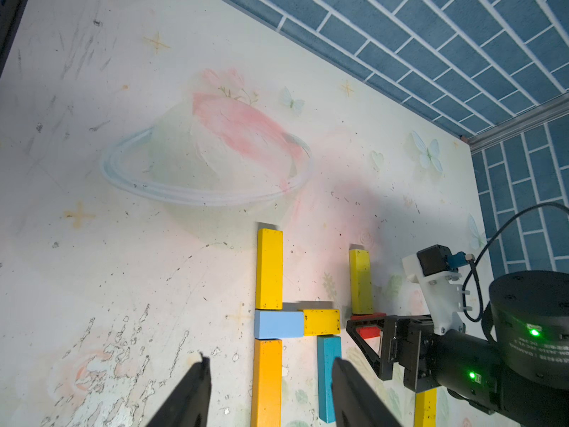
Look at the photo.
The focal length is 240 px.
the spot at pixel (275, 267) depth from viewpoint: 287 mm
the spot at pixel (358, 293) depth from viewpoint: 347 mm
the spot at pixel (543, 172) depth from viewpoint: 599 mm
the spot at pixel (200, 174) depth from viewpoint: 281 mm
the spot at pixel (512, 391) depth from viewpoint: 184 mm
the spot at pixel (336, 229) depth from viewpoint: 370 mm
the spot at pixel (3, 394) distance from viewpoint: 162 mm
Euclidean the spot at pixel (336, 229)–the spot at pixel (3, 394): 373 mm
